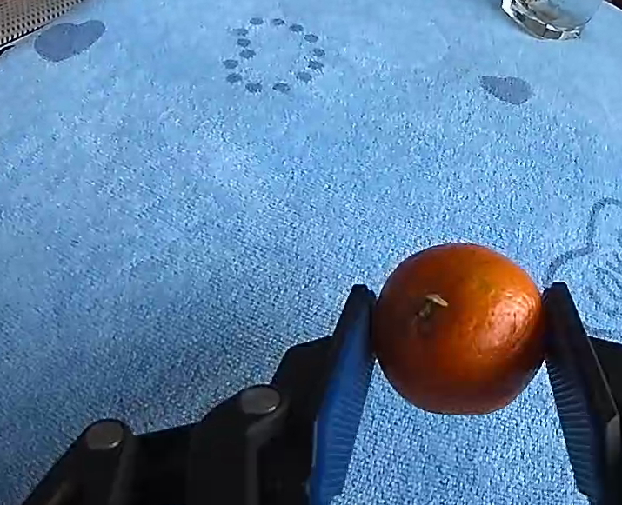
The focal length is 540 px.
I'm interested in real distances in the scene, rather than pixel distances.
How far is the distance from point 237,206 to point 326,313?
5.1cm

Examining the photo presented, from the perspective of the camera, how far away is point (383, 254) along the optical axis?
0.19 metres

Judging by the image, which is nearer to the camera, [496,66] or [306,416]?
[306,416]

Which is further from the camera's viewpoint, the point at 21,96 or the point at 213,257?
the point at 21,96

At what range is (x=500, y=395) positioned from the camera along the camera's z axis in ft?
0.34

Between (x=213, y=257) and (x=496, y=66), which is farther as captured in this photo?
(x=496, y=66)

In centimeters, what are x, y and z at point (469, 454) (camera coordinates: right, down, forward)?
(4.4, 6.2, 14.9)

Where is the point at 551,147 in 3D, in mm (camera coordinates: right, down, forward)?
(118, -51, 242)

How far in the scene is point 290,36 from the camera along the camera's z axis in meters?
0.26

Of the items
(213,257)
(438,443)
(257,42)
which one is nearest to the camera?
(438,443)

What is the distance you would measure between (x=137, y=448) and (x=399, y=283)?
0.206ft

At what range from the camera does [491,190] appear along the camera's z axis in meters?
0.22

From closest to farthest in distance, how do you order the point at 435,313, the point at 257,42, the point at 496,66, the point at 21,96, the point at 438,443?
1. the point at 435,313
2. the point at 438,443
3. the point at 21,96
4. the point at 257,42
5. the point at 496,66

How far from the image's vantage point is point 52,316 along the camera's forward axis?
6.00 inches

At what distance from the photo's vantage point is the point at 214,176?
0.20m

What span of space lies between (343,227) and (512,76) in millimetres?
161

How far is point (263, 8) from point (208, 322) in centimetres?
18.7

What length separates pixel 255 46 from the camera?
0.25 meters

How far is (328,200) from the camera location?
201 mm

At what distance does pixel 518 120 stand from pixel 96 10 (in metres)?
0.23

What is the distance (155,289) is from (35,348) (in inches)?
1.75

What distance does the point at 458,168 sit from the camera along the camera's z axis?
224mm

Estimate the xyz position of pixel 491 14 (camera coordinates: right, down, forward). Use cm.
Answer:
(12.3, -16.8, 33.5)
